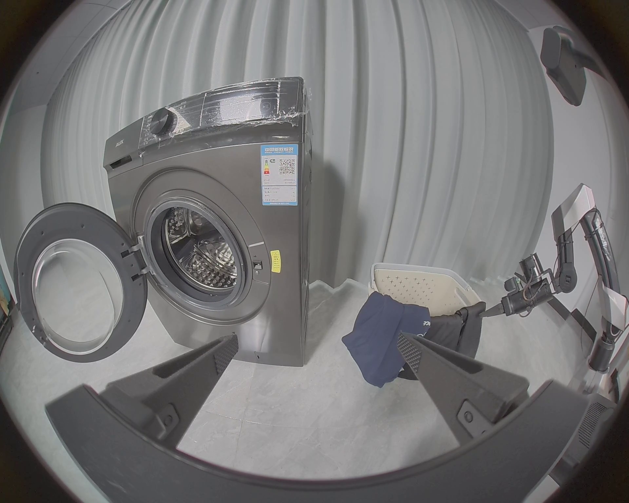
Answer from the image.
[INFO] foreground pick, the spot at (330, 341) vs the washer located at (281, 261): washer located at (281, 261)
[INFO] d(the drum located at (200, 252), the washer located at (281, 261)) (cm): 54.9
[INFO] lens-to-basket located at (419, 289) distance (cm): 64.2
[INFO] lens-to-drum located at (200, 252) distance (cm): 68.3
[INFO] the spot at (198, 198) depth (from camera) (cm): 31.4
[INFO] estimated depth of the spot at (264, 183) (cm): 28.9
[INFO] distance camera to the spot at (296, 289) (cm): 39.3
